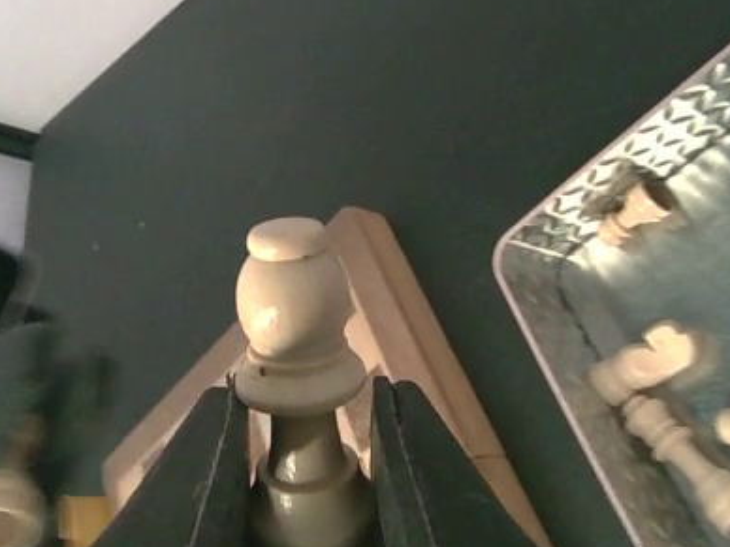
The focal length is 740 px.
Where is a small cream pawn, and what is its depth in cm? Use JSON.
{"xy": [301, 371], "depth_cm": 8.3}
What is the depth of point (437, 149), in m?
0.383
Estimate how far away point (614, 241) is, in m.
0.284
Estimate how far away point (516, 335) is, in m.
0.320
